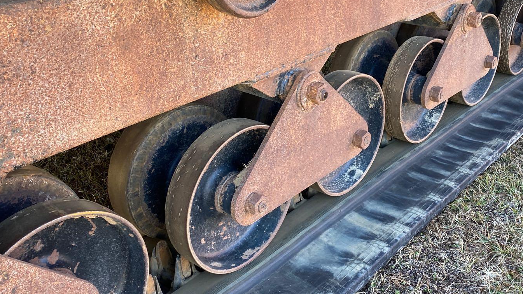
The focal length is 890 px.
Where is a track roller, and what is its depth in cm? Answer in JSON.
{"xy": [212, 199], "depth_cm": 148.1}
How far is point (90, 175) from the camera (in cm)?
185.4
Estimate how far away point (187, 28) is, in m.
1.24
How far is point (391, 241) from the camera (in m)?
1.66
